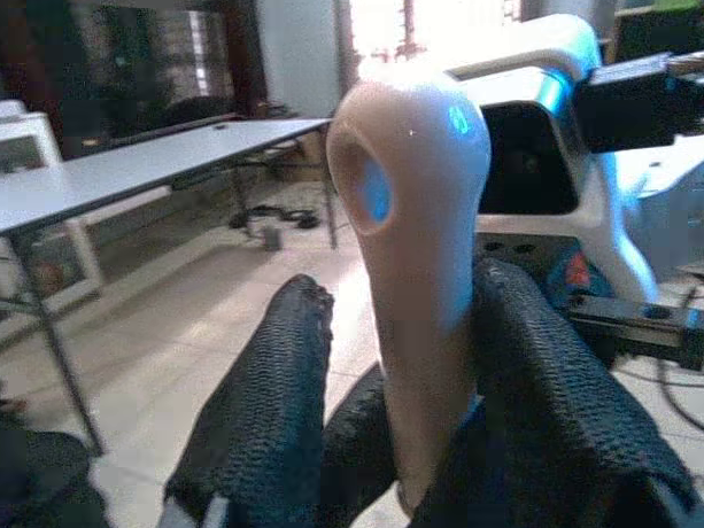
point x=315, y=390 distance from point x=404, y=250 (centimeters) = 2.8
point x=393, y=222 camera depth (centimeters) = 8.3
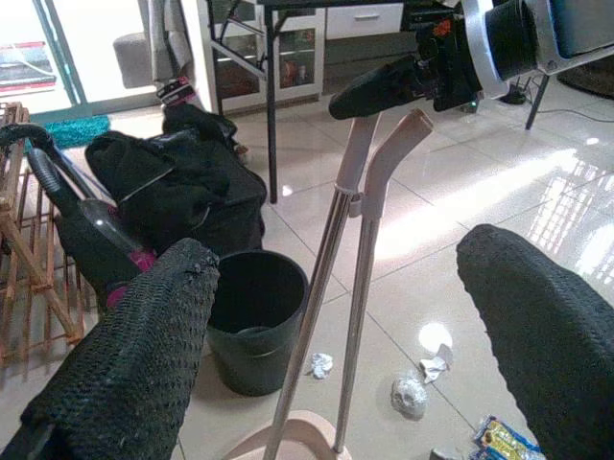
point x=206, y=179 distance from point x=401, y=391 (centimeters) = 74.1
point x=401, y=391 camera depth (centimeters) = 87.3
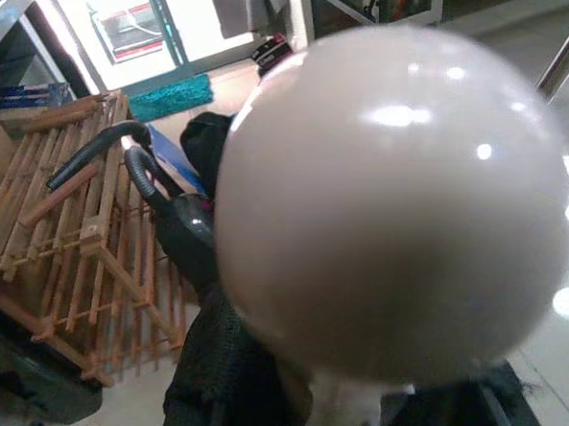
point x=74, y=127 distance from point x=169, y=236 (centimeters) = 38.0
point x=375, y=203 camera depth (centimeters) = 4.1
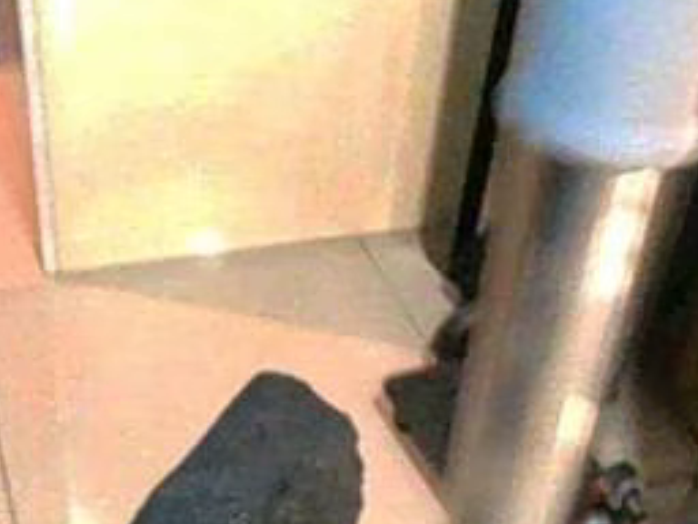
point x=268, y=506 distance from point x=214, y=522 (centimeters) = 0.5
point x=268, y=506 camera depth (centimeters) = 7.6
